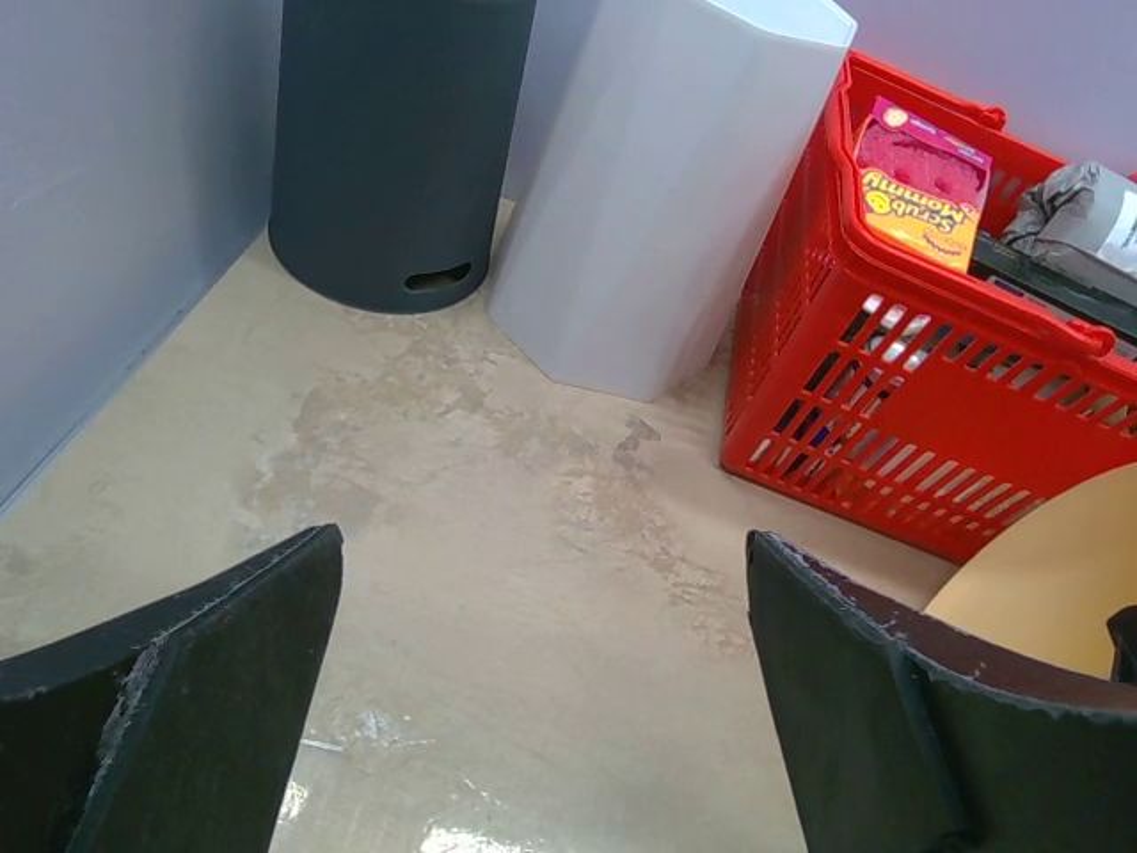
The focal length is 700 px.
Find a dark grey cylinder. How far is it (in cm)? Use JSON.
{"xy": [397, 105], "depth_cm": 44.3}
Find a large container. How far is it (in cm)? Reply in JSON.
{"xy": [684, 123], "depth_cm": 42.4}
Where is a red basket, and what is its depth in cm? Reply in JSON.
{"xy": [910, 398], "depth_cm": 45.0}
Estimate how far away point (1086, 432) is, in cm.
43.5
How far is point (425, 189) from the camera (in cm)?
49.4
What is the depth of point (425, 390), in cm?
52.5
